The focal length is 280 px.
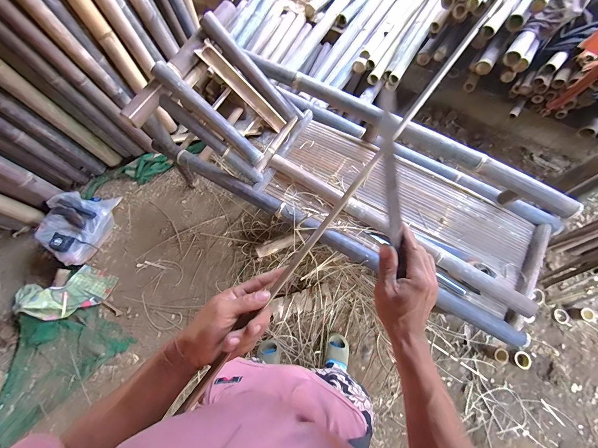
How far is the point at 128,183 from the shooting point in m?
1.570

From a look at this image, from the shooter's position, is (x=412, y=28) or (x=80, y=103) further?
(x=412, y=28)

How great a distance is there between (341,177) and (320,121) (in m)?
0.314

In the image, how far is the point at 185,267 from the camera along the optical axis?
141.8 centimetres

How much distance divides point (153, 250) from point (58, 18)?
1.015 metres

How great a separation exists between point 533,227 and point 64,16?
210.5 centimetres

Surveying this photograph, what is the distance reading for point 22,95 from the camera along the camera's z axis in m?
1.174

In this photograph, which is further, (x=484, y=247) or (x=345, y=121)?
(x=345, y=121)

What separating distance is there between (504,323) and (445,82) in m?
1.244

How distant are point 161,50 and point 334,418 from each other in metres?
1.799

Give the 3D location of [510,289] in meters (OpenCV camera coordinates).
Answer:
(0.770, 0.239, 1.032)

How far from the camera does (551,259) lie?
142.6cm

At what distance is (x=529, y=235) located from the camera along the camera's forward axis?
114.0cm

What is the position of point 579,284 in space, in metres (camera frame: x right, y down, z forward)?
(1.270, 0.273, 1.280)

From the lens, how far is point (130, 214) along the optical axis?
4.922 feet

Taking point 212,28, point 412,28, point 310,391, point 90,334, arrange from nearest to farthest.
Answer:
point 310,391
point 212,28
point 90,334
point 412,28

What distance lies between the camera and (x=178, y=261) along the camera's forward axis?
1.426 metres

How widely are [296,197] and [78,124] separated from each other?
115.4 centimetres

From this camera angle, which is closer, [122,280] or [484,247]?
[484,247]

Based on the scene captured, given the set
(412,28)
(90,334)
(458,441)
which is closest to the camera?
(458,441)

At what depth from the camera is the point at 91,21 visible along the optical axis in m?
1.198

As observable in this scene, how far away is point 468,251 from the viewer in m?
1.130

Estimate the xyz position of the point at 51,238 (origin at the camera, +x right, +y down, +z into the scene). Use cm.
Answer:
(-116.0, 6.8, 132.4)
